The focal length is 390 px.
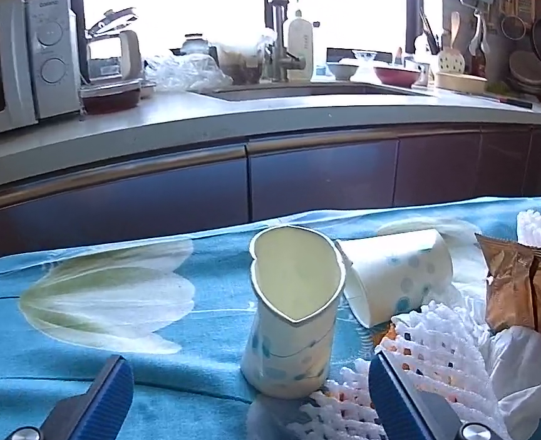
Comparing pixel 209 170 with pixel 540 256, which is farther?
pixel 209 170

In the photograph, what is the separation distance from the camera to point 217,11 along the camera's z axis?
1129 mm

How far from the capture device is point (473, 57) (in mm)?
1442

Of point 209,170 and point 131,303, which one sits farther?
point 209,170

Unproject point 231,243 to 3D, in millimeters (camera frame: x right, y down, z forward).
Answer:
(-35, 21, 347)

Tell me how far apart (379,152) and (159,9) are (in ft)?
2.69

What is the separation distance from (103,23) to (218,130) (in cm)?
55.3

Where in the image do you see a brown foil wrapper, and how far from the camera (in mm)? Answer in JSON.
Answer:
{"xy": [523, 293], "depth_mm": 177}

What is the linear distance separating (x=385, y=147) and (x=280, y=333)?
0.66 metres

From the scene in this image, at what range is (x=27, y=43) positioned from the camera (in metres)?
0.55

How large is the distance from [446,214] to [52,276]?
0.41 meters

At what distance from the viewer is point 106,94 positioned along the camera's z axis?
2.265 ft

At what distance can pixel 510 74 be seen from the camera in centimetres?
160.1

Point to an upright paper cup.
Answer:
(291,319)

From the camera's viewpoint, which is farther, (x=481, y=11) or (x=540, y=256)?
(x=481, y=11)

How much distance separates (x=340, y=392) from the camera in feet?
0.55

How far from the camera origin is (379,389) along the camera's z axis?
0.10m

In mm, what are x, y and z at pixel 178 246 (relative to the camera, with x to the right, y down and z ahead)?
(-83, 23, 341)

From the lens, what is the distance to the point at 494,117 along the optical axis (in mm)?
901
